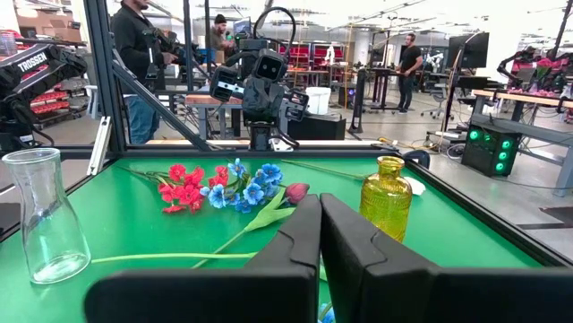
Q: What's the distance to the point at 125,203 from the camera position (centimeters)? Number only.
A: 50.2
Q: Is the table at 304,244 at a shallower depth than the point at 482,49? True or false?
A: True
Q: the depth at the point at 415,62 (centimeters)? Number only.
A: 456.8
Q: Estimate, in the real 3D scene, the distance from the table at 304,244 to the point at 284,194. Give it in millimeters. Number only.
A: 447
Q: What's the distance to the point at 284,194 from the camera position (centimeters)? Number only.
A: 51.2
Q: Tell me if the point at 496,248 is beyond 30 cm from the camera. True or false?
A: True
